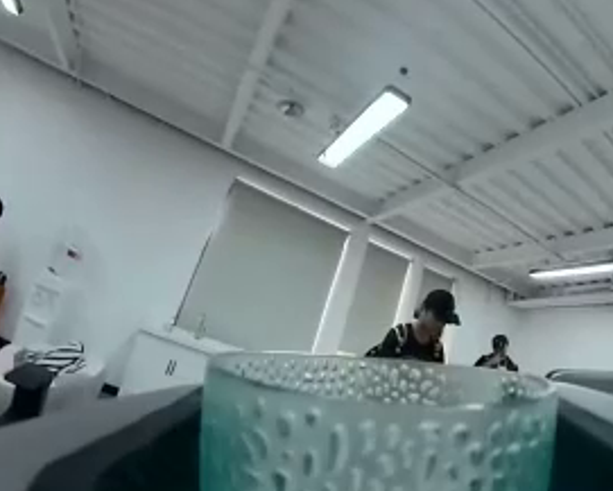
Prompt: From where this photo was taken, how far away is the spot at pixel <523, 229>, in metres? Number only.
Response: 3.069

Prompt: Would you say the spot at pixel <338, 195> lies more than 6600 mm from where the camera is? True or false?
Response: false

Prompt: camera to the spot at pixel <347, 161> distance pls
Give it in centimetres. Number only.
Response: 332.3

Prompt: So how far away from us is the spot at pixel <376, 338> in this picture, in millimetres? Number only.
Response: 4066

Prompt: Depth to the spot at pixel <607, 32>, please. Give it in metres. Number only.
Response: 1.113

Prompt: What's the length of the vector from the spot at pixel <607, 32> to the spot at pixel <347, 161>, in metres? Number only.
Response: 2.475

